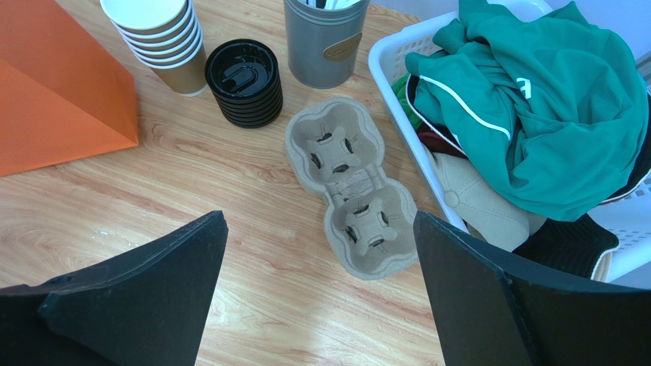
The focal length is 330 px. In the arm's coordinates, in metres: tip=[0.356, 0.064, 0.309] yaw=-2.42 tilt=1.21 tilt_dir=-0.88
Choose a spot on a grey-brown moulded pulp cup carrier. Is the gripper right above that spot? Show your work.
Grey-brown moulded pulp cup carrier: pixel (344, 164)
Where the gripper would land: (307, 267)
Gap right in the image ≈ 0.045 m
Gap up in the image ≈ 0.123 m
Image right, in the arm's axes = (cos(yaw), sin(yaw)) = (cos(-2.42), sin(-2.42)) = (-0.751, -0.661)
Image up, in the arm's axes = (-sin(yaw), cos(yaw)) = (0.661, -0.751)
Move = gap right × image right + gap up × image up = 0.045 × (-0.751, -0.661) + 0.123 × (0.661, -0.751) = (0.048, -0.122) m
Goal = tip + move = (0.356, 0.064) + (0.048, -0.122) = (0.404, -0.058) m
Distance to move = √(0.048² + (-0.122)²) = 0.131 m
Lined up (within 0.02 m)? 0.131 ≥ 0.02, so no
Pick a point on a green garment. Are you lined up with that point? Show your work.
Green garment: pixel (534, 99)
Where the gripper would land: (307, 267)
Gap right in the image ≈ 0.205 m
Gap up in the image ≈ 0.135 m
Image right, in the arm's axes = (cos(yaw), sin(yaw)) = (cos(-2.42), sin(-2.42)) = (-0.751, -0.661)
Image up, in the arm's axes = (-sin(yaw), cos(yaw)) = (0.661, -0.751)
Move = gap right × image right + gap up × image up = 0.205 × (-0.751, -0.661) + 0.135 × (0.661, -0.751) = (-0.065, -0.237) m
Goal = tip + move = (0.356, 0.064) + (-0.065, -0.237) = (0.291, -0.173) m
Distance to move = √((-0.065)² + (-0.237)²) = 0.246 m
Lined up (within 0.02 m)? 0.246 ≥ 0.02, so no
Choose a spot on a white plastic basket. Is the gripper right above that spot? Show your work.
White plastic basket: pixel (382, 61)
Where the gripper would land: (307, 267)
Gap right in the image ≈ 0.091 m
Gap up in the image ≈ 0.242 m
Image right, in the arm's axes = (cos(yaw), sin(yaw)) = (cos(-2.42), sin(-2.42)) = (-0.751, -0.661)
Image up, in the arm's axes = (-sin(yaw), cos(yaw)) = (0.661, -0.751)
Move = gap right × image right + gap up × image up = 0.091 × (-0.751, -0.661) + 0.242 × (0.661, -0.751) = (0.092, -0.242) m
Goal = tip + move = (0.356, 0.064) + (0.092, -0.242) = (0.448, -0.178) m
Distance to move = √(0.092² + (-0.242)²) = 0.259 m
Lined up (within 0.02 m)? 0.259 ≥ 0.02, so no
